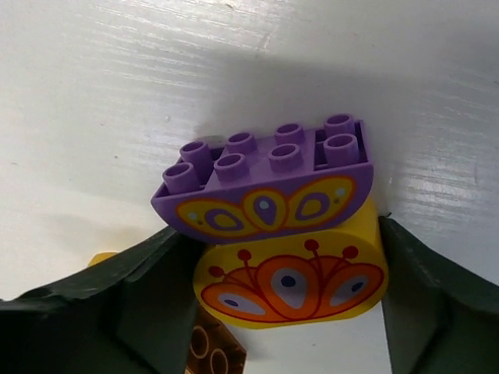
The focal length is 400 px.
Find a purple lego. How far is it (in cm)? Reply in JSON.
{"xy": [297, 180], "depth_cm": 9.9}
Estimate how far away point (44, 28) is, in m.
0.12
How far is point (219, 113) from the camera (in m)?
0.13
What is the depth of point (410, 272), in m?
0.10
